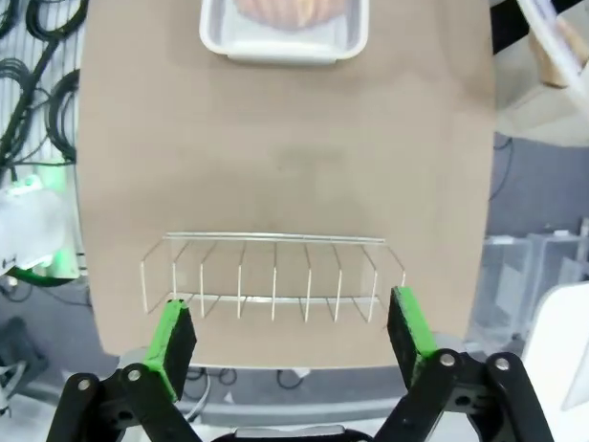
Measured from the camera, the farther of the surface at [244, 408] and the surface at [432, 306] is the surface at [244, 408].
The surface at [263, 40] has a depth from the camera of 40.5cm.
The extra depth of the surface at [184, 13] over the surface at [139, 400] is 31.3cm.
